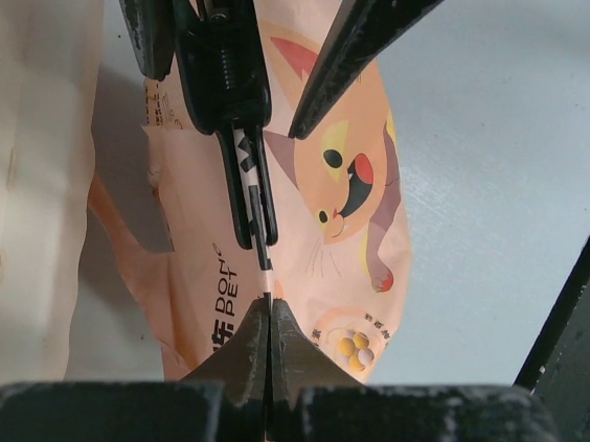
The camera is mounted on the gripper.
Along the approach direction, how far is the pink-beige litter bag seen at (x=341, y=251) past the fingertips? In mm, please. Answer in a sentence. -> It's 36 millimetres.
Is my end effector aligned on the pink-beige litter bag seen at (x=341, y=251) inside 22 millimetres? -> No
